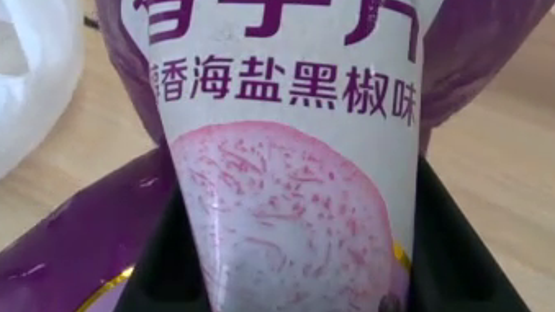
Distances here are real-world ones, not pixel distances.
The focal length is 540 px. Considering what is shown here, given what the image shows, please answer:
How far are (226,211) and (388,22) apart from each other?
0.035 meters

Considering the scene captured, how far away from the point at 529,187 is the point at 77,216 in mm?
315

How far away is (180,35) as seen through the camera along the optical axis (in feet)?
0.254

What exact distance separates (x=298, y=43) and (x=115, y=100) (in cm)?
32.7

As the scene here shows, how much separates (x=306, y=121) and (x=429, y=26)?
29 mm

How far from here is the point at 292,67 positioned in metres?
0.073

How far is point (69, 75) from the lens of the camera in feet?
1.152

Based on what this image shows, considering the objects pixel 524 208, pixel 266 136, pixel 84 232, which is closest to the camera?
pixel 266 136

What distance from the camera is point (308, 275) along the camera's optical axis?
0.241ft

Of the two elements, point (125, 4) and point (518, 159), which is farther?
point (518, 159)

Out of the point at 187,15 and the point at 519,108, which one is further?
the point at 519,108

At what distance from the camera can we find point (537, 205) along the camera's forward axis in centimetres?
34.4

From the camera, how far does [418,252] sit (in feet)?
0.276

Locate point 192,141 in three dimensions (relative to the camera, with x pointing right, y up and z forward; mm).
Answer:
(-12, 2, 76)

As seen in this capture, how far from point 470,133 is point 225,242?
13.53 inches

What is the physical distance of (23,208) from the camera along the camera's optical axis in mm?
306

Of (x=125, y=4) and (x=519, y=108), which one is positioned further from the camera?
(x=519, y=108)

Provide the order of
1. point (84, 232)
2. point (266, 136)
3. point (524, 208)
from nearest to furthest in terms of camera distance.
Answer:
point (266, 136) < point (84, 232) < point (524, 208)

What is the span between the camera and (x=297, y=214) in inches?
2.88

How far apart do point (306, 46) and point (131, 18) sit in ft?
0.104

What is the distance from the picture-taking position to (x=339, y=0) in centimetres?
7.4

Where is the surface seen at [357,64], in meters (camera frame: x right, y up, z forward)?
(0.011, 0.013, 0.074)

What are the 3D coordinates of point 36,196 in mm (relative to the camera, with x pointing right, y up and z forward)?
(-142, -24, 313)
